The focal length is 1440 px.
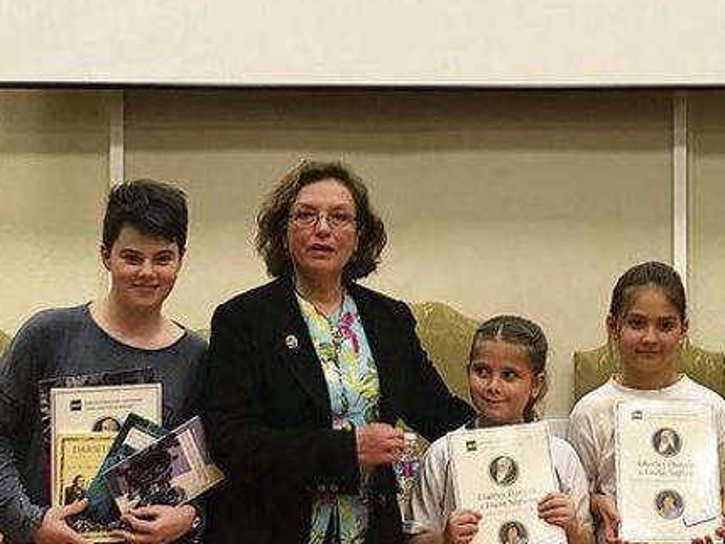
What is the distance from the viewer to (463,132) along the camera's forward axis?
5.42m

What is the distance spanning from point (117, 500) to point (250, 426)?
303 millimetres

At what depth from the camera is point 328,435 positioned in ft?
9.31

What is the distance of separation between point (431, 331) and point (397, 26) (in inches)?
44.2

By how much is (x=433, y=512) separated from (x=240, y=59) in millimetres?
2520

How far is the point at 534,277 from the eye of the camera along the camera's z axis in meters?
5.42

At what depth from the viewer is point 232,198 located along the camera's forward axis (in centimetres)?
544

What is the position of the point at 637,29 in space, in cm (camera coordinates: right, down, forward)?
(100, -88, 514)

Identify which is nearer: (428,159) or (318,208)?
(318,208)

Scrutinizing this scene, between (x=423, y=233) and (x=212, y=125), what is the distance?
90cm

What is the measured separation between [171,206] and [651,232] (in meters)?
2.84

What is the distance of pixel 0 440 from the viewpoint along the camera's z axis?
9.57 ft

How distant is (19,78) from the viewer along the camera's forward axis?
5225 millimetres

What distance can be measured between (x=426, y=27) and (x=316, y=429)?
2.63 m

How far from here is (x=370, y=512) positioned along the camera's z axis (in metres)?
2.97

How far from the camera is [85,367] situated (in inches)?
114

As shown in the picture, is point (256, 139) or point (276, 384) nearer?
point (276, 384)

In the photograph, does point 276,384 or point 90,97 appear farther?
point 90,97

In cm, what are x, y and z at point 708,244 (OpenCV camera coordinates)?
(131, -11, 538)

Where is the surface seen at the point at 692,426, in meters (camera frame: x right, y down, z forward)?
(0.71, 0.34, 3.10)

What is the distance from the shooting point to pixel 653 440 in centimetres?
309
